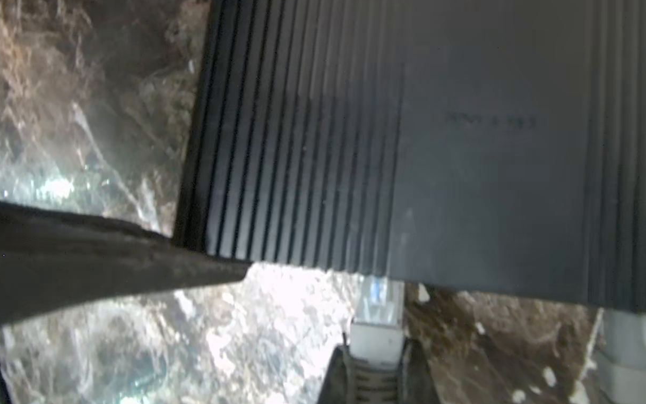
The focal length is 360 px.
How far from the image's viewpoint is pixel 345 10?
80 millimetres

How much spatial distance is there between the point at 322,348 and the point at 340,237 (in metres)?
0.055

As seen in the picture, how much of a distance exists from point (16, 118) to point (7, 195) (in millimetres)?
27

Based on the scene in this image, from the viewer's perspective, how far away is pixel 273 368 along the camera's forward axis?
12.8 cm

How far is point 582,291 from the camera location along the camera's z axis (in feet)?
0.222

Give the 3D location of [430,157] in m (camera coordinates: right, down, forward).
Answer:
(0.024, -0.009, 0.075)

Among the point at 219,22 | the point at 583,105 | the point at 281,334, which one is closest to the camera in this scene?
the point at 583,105

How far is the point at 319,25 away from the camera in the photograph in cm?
8.2

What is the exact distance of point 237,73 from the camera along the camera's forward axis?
3.42 inches

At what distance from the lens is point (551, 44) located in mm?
68

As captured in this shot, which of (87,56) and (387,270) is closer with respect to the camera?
(387,270)

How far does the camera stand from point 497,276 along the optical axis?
72 millimetres

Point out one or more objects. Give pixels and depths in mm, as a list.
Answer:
- plug (377, 316): 87 mm

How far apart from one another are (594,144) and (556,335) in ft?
0.188

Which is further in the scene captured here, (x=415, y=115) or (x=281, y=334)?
(x=281, y=334)

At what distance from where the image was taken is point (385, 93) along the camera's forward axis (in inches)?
3.07

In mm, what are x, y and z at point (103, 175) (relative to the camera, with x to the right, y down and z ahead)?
(-77, -10, 141)
